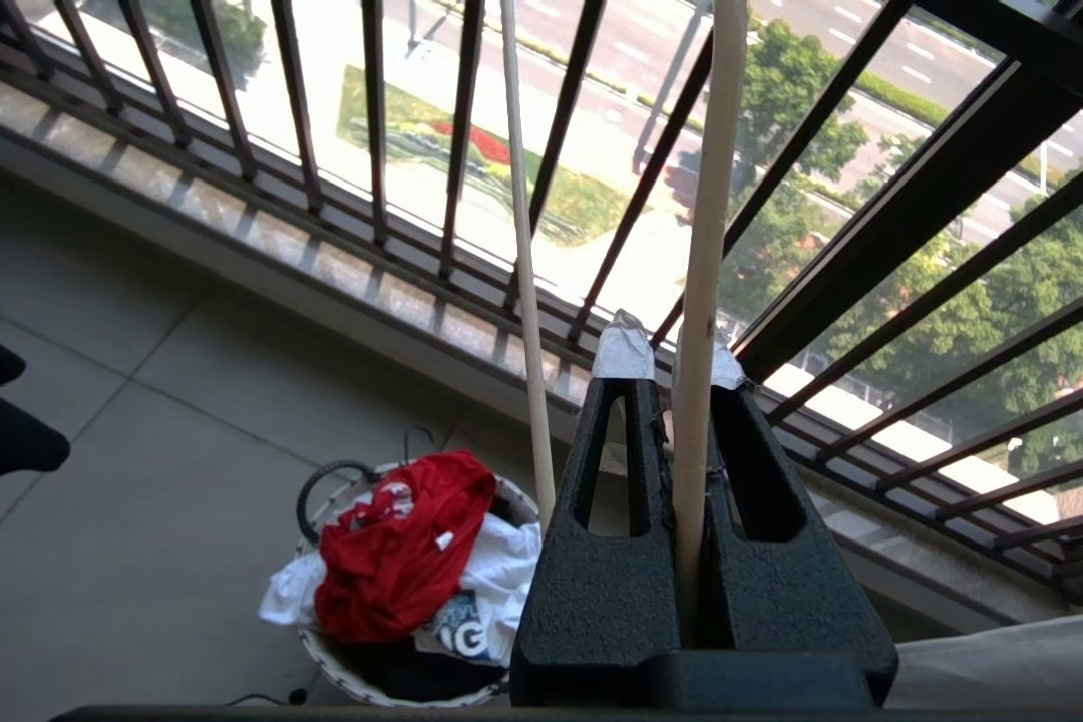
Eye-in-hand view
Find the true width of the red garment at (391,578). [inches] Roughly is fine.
6 inches

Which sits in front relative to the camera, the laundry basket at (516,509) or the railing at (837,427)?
the laundry basket

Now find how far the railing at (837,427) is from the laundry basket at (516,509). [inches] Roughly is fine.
23 inches

